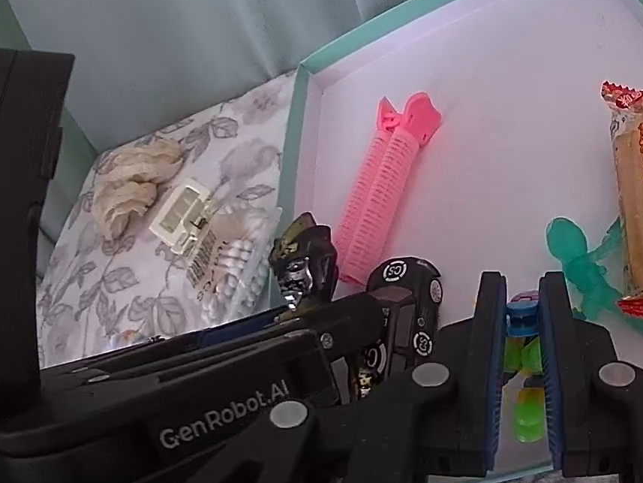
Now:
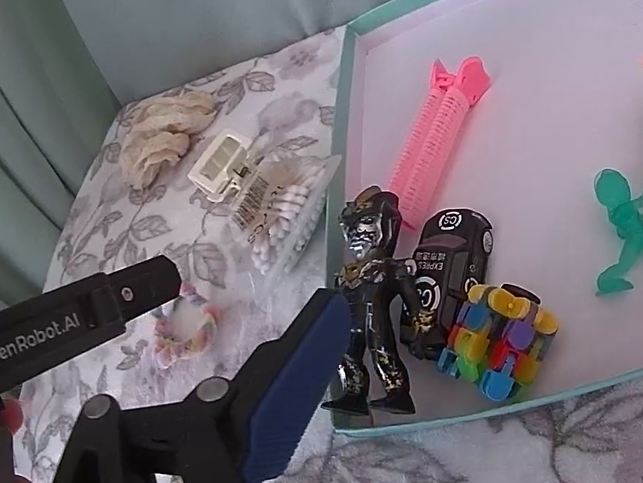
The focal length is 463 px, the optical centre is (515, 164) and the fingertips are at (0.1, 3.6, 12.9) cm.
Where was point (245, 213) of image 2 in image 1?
[197, 268]
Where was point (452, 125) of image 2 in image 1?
[400, 170]
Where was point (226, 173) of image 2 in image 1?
[184, 226]
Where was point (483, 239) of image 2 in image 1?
[431, 289]
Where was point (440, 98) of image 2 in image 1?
[386, 140]
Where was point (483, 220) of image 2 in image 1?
[430, 268]
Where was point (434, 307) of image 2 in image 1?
[381, 367]
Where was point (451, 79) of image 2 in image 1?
[397, 119]
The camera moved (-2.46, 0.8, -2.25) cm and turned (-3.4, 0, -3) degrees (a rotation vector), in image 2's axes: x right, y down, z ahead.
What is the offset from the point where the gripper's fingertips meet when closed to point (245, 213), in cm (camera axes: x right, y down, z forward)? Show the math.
Same point in image 1: (197, 268)
Lens distortion: too large to triangulate
Depth ≈ 24.2 cm
Right of the camera ≈ -16.2 cm
Down from the camera ≈ 2.9 cm
From the fingertips = (right, down, depth) - fingertips = (-16.2, 2.9, 24.2) - (0.1, 3.6, 12.9) = (-16.3, -0.7, 11.3) cm
Would the fingertips close on that exact spot? no
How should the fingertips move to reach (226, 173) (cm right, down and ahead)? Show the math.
Same point in image 1: (184, 226)
Lens distortion: too large to triangulate
Depth ≈ 27.9 cm
Right of the camera ≈ -20.3 cm
Down from the camera ≈ 0.7 cm
From the fingertips = (right, down, depth) - fingertips = (-20.3, 0.7, 27.9) - (0.1, 3.6, 12.9) = (-20.4, -2.9, 15.0) cm
Would the fingertips close on that exact spot? no
